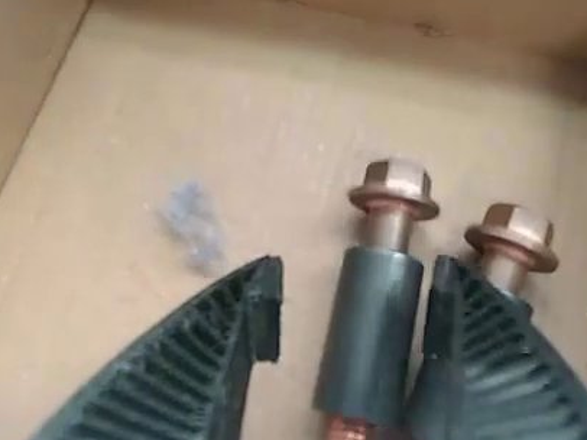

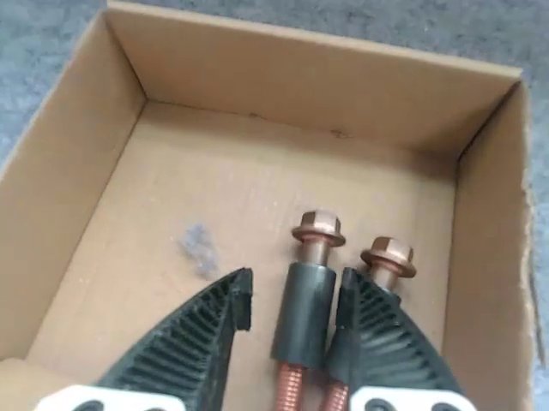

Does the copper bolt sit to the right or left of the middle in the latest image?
Right
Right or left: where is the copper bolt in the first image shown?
Right
